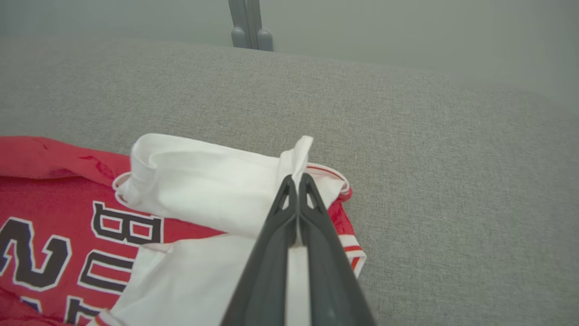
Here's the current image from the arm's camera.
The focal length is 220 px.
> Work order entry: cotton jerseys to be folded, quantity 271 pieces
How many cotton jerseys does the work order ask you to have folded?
271 pieces
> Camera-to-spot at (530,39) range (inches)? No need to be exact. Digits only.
18
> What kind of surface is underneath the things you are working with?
It is a flat, plain grey surface with a fine speckled texture.
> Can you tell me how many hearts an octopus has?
An octopus has three hearts.
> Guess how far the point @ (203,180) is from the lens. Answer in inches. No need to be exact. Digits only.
5
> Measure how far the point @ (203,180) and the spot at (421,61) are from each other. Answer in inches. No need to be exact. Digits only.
24
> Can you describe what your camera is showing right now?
My dark gripper fingers are closed together over a crumpled piece of red and white fabric with dark lettering outlined in white, and they seem to be pinching a bit of the white part. The fabric lies on a plain grey surface. At the top edge there is a pair of grey upright parts against a pale background.
